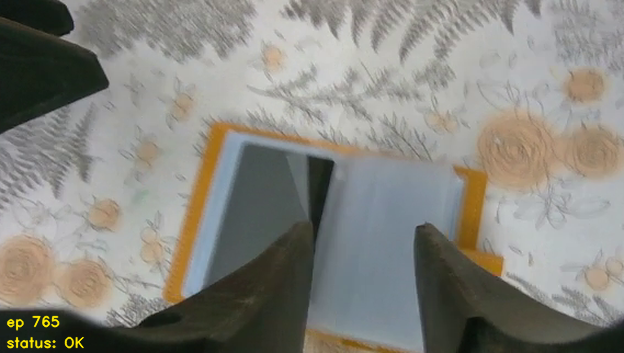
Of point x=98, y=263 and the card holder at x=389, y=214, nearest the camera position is the card holder at x=389, y=214.
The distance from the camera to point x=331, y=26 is 28.9 centimetres.
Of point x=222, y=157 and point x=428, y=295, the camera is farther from point x=222, y=157.
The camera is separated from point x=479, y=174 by 24.7 centimetres.
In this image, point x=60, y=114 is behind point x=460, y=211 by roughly 7.2 centimetres.
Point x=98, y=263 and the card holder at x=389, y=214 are 16.8 centimetres apart.
